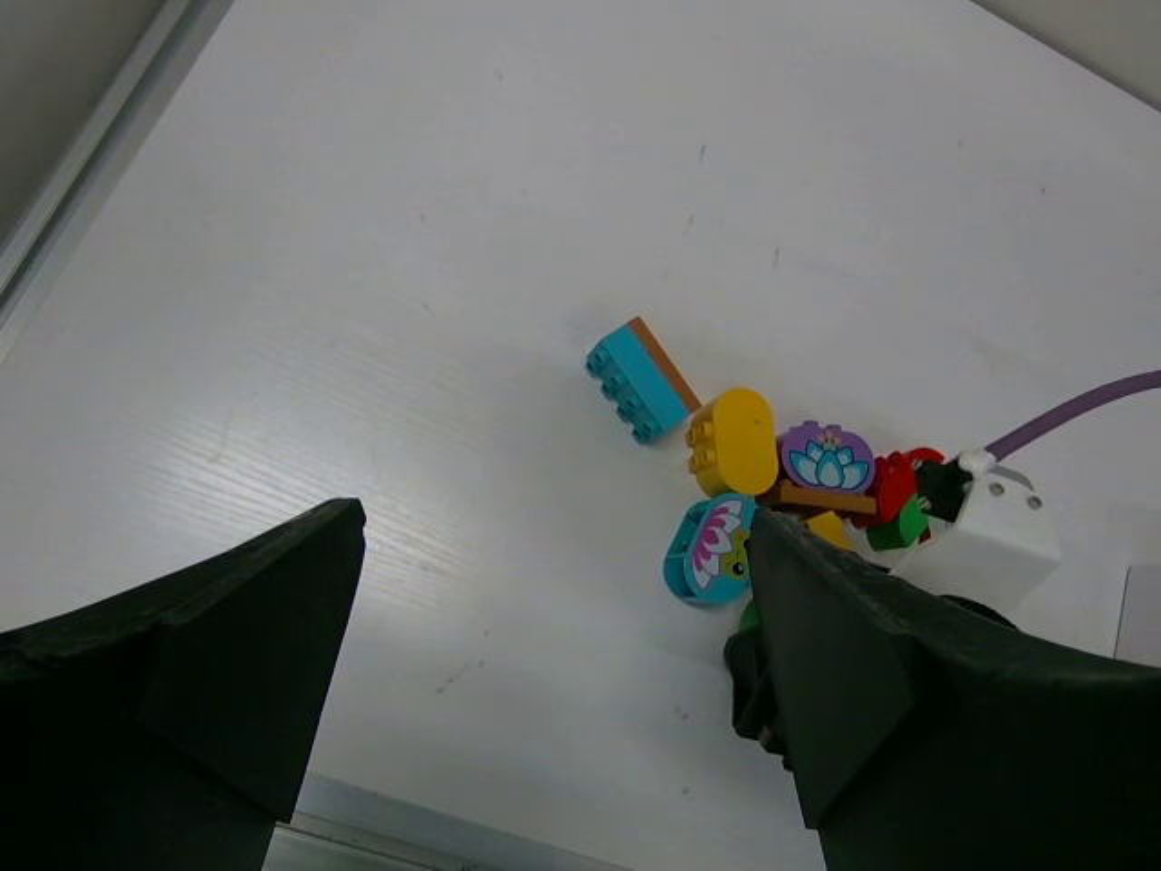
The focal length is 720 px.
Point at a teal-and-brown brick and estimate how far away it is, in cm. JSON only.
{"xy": [639, 378], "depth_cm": 39.4}
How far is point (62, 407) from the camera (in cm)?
34.4
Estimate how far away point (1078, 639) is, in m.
0.474
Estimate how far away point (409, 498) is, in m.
0.378
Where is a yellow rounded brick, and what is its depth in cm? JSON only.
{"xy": [731, 440], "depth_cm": 40.1}
